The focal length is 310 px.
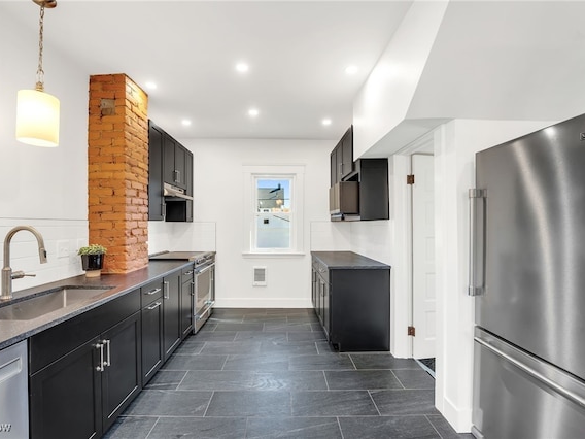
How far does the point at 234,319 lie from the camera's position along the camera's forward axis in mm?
4363

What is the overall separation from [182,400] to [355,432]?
1301mm

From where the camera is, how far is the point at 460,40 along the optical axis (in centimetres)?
170

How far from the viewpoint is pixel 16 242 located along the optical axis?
203 cm

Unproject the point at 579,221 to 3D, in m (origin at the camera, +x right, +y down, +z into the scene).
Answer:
(1.20, 0.01, 1.34)

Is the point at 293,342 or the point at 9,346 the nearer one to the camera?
the point at 9,346

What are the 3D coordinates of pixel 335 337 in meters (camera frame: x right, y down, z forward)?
(0.45, 1.25, 3.30)

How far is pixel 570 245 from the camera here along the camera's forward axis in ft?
4.52

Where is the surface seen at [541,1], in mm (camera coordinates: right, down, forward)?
(1201, -1053, 1540)

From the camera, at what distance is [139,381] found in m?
2.32

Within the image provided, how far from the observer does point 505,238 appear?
5.82ft

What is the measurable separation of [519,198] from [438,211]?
2.17ft

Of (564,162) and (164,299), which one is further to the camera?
(164,299)

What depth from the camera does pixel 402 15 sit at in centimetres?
204

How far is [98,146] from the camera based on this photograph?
2.80 meters

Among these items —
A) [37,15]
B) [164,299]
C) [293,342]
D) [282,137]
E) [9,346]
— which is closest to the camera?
[9,346]

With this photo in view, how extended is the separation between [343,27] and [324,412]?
273 cm

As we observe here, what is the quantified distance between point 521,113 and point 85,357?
10.1ft

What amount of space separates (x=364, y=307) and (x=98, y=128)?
314cm

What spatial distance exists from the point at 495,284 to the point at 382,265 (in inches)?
59.5

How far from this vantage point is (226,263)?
5.02m

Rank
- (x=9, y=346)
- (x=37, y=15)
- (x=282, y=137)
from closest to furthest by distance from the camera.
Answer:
1. (x=9, y=346)
2. (x=37, y=15)
3. (x=282, y=137)

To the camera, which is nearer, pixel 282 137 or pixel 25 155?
pixel 25 155
